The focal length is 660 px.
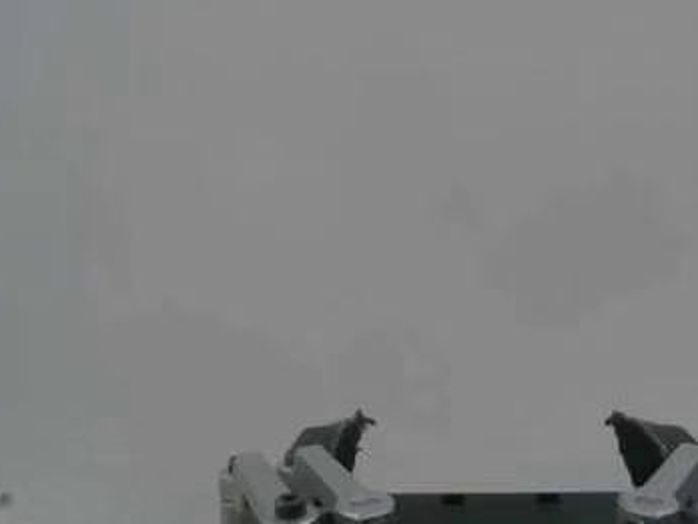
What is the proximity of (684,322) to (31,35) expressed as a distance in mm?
705

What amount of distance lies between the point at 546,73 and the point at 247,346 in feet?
1.325

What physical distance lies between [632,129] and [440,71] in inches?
8.00

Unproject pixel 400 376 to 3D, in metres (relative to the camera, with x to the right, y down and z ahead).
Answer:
(0.052, 0.113, 0.655)

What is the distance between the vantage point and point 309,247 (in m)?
0.669

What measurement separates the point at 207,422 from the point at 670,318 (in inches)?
18.68

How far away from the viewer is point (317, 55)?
0.671 meters

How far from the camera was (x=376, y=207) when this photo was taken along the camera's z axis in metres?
0.661

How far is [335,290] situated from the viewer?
0.665 metres

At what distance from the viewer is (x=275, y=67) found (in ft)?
2.216

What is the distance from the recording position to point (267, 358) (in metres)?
0.673

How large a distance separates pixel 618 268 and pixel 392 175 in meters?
0.245

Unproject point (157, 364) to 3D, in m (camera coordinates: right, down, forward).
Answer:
(-0.185, 0.101, 0.687)

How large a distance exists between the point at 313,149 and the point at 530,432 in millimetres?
354

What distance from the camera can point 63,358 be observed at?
27.46 inches

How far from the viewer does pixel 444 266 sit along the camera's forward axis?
0.651 meters

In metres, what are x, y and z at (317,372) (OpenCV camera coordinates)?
(-0.028, 0.109, 0.667)

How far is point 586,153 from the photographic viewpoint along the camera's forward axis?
63.7cm
